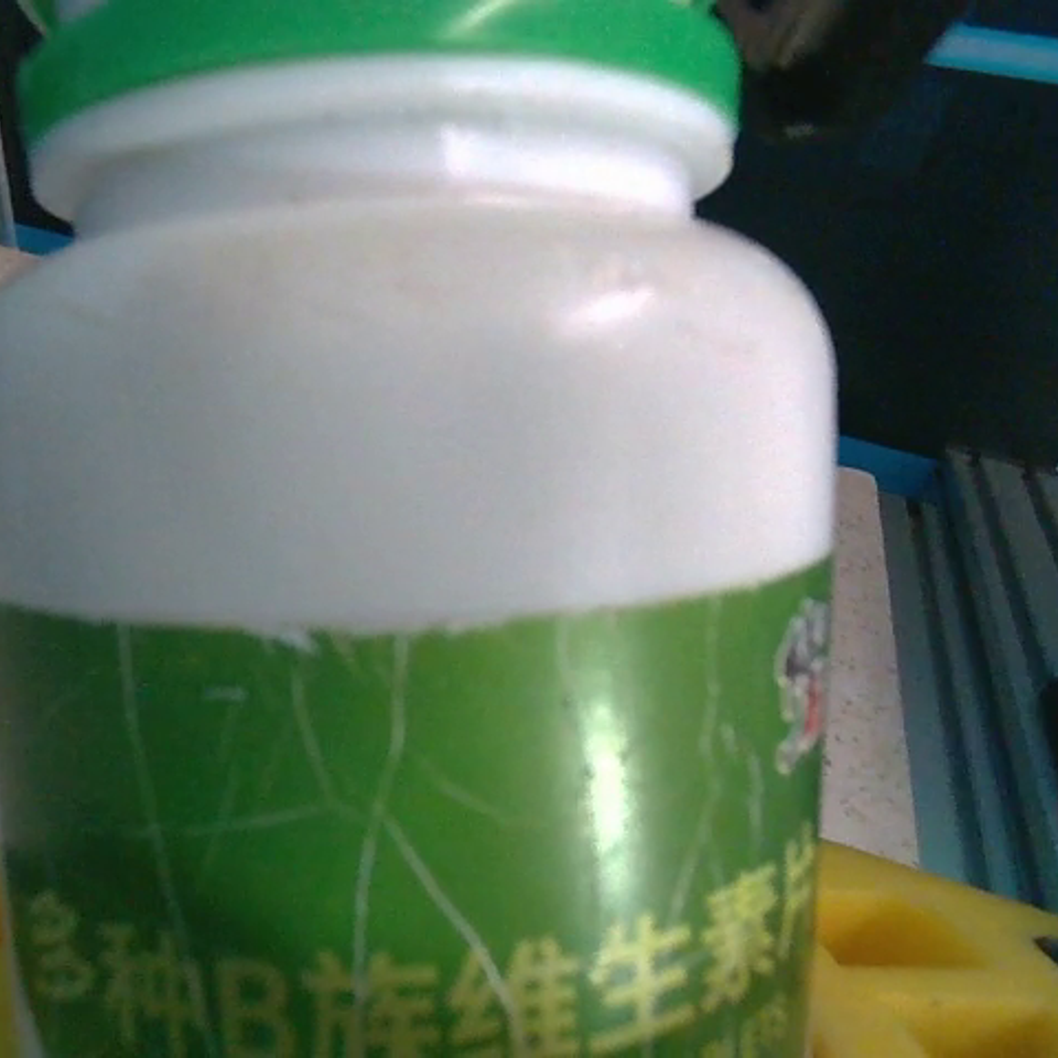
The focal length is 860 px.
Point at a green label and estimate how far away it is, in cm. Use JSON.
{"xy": [521, 836], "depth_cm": 4.4}
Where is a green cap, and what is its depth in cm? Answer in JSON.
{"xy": [124, 45], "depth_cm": 4.6}
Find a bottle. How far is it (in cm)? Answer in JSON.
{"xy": [395, 450], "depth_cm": 4.3}
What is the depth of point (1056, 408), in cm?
48.5
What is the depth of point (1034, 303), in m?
0.463
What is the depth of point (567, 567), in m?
0.044
